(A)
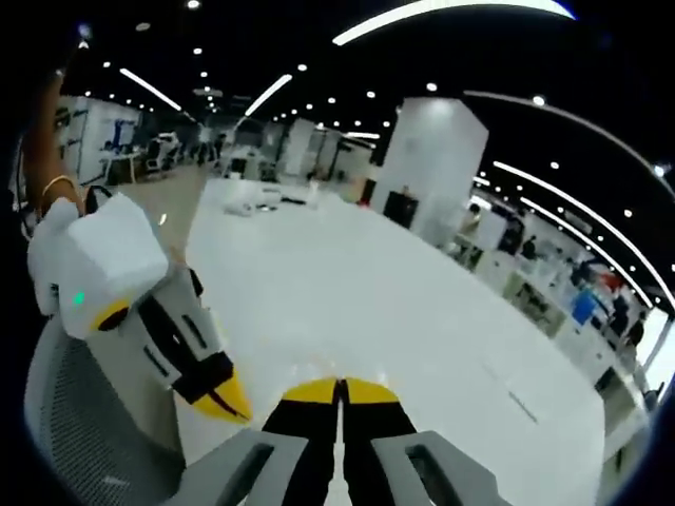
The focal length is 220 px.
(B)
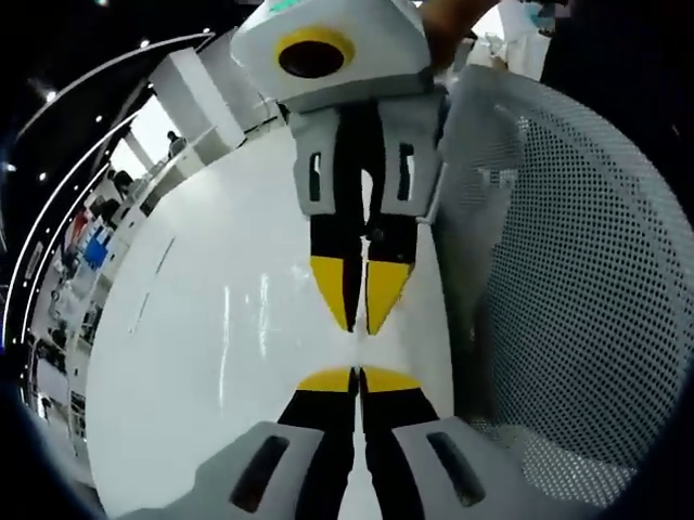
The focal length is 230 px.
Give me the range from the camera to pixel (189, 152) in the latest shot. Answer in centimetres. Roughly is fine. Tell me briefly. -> Looks like 285 centimeters.
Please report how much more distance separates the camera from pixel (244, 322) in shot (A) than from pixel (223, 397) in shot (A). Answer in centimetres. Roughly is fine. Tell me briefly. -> About 18 centimeters.
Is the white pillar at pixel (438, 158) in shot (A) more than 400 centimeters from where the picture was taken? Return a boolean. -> false
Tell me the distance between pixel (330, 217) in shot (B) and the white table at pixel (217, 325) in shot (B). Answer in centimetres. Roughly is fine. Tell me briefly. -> Somewhere around 23 centimeters.
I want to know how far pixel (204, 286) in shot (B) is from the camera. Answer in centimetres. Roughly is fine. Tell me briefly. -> Around 30 centimeters.
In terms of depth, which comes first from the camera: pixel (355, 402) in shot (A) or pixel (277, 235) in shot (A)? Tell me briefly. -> Going with pixel (355, 402) in shot (A).
